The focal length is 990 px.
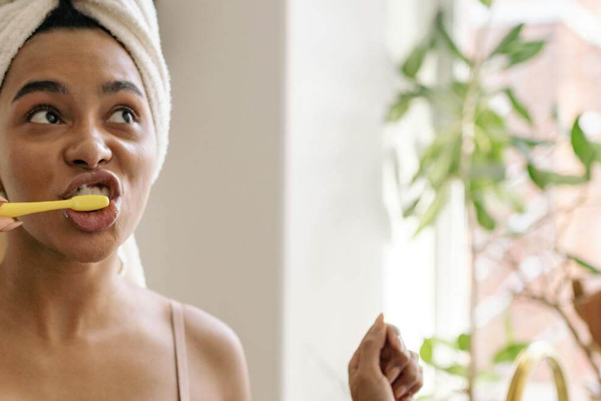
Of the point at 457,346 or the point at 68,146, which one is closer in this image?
the point at 68,146

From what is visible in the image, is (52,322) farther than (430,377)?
No

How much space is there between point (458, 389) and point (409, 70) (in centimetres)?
62

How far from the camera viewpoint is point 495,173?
190 centimetres

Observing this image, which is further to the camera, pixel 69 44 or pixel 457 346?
pixel 457 346

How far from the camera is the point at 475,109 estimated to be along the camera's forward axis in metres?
1.93

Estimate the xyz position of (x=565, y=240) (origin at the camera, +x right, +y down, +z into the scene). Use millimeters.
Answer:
(531, 82, 2029)

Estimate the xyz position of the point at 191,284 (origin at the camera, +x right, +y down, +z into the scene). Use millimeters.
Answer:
(-191, 146, 1710)

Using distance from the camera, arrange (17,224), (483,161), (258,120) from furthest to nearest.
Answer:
1. (483,161)
2. (258,120)
3. (17,224)

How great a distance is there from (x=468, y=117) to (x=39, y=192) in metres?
1.18

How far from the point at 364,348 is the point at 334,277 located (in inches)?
28.7

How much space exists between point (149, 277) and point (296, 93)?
0.43 metres

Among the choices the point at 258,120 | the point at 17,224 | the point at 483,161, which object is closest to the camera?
the point at 17,224

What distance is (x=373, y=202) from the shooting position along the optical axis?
188 cm

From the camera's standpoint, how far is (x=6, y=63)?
0.95 metres

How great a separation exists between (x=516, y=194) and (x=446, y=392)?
17.4 inches

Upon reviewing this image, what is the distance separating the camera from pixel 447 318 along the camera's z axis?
6.99ft

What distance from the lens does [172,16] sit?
1740mm

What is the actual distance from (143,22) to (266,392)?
79 centimetres

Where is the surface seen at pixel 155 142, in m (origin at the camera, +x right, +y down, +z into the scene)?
(-0.15, -0.06, 1.02)

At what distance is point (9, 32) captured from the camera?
0.96 metres

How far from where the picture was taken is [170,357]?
1.06m

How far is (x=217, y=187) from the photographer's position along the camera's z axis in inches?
66.2
